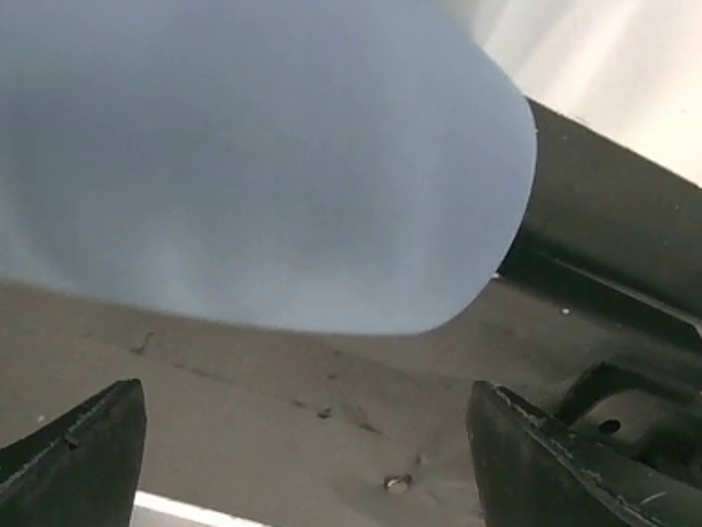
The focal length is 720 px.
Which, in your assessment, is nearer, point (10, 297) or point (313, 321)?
point (313, 321)

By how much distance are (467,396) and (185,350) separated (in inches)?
3.18

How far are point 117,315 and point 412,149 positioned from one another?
105 millimetres

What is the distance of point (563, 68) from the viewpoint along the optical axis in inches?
6.18

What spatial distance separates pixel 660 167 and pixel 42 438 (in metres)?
0.146

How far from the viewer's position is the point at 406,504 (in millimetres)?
231

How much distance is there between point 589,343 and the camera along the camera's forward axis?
0.648 feet

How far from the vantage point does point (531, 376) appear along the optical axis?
0.203m

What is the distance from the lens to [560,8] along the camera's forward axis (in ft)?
0.491

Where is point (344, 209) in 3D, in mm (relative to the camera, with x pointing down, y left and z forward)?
(-8, 1, 112)

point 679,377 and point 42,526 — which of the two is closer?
point 42,526

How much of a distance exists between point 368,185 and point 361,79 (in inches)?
0.61

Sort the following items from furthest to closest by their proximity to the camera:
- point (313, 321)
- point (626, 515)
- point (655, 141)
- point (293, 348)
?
point (293, 348) → point (655, 141) → point (313, 321) → point (626, 515)

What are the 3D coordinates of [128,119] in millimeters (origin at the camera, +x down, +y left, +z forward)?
(-20, 31, 100)

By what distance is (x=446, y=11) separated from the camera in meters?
0.149

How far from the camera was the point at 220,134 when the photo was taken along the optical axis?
0.103m

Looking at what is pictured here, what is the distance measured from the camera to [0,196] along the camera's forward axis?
100 millimetres

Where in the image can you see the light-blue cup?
(121, 105)
